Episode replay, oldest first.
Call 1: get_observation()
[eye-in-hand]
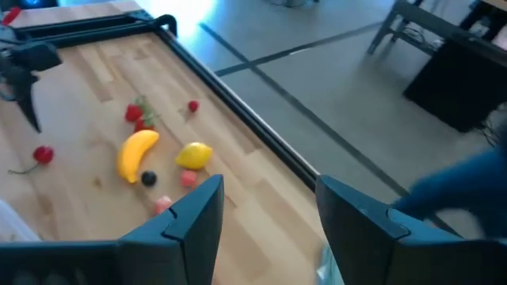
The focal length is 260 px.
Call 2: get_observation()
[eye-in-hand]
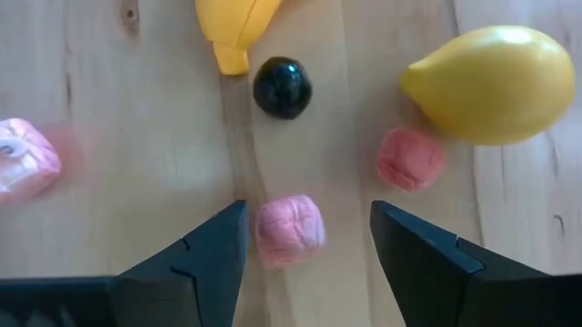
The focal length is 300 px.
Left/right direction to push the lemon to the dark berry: left.
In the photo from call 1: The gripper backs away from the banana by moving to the right.
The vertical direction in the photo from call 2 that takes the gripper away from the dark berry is down.
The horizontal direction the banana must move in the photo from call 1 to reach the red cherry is left.
